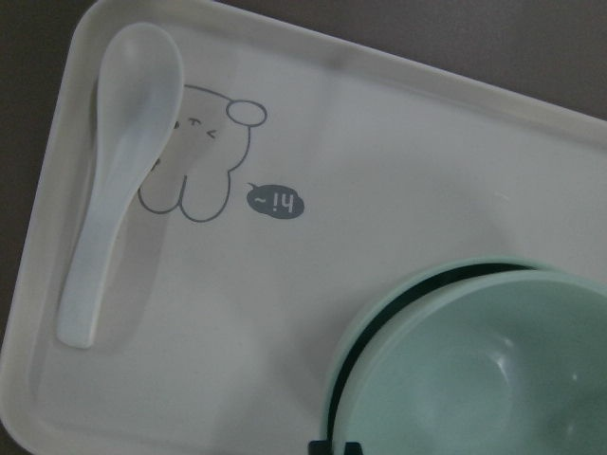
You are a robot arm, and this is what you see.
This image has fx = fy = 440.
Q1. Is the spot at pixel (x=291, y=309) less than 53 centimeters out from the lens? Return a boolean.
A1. True

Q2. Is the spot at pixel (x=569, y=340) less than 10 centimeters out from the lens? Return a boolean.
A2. False

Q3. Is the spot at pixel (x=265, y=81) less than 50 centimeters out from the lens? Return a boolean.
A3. True

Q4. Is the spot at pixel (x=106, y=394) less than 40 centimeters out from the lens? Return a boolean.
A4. True

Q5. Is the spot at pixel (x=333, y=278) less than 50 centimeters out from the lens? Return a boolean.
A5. True

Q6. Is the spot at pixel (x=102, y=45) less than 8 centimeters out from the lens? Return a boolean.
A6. False

